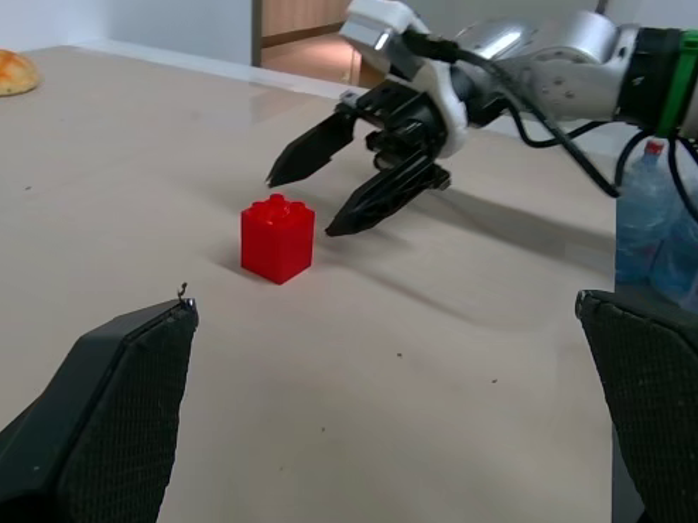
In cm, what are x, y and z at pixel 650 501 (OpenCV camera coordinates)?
(4.3, 3.4, 7.8)

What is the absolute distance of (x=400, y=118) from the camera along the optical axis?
0.346 meters

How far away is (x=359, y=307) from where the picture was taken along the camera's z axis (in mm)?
306

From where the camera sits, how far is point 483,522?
0.632 feet

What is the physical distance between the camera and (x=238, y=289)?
1.024 feet

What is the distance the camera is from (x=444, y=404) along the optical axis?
0.245m

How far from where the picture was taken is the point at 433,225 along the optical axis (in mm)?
405

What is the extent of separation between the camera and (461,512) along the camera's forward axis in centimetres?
19.5

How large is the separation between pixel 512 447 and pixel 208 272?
7.55 inches

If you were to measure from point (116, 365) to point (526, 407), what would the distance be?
0.216 m

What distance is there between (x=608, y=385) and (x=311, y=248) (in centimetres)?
25.1

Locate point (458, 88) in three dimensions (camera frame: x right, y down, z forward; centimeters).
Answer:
(6.9, -11.0, 35.8)

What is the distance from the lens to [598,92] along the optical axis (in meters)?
0.354

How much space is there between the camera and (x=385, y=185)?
34.5 centimetres

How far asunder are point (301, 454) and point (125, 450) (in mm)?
152

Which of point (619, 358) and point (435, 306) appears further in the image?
point (435, 306)

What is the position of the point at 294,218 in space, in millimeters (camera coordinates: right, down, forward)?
(-30, -24, 314)

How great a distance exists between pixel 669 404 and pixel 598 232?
15.15 inches

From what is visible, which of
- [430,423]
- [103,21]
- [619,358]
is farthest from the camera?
[103,21]

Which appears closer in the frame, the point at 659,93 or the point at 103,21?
the point at 659,93

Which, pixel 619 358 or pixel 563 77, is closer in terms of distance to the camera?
pixel 619 358

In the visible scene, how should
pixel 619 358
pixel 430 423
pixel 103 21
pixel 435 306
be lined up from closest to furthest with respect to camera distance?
pixel 619 358, pixel 430 423, pixel 435 306, pixel 103 21

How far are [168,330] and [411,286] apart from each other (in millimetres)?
251
